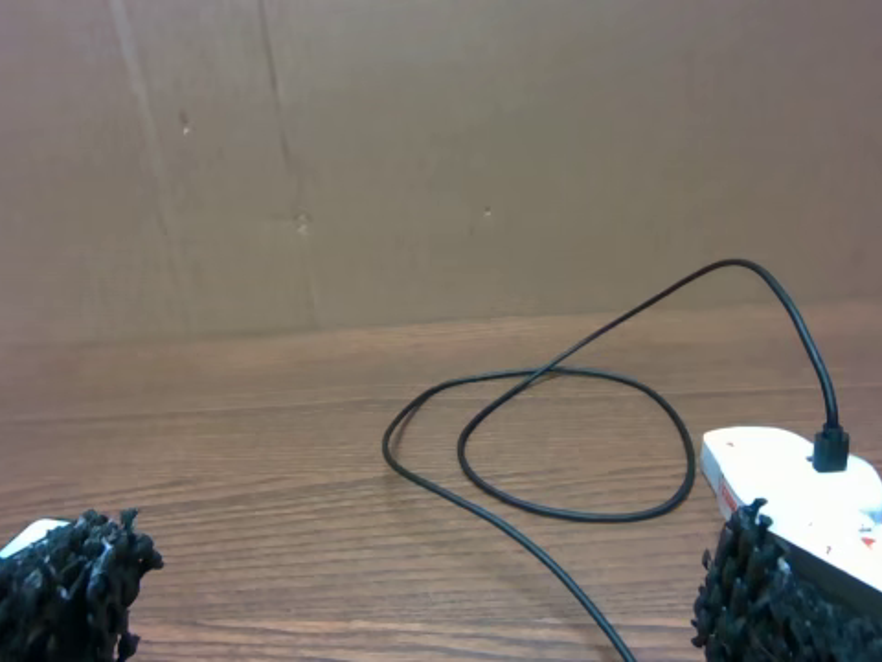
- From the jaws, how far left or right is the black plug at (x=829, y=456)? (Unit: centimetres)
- Right: 19.5 cm.
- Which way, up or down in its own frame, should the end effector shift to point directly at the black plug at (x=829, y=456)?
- Down.
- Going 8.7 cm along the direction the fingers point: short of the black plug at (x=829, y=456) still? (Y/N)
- Y.
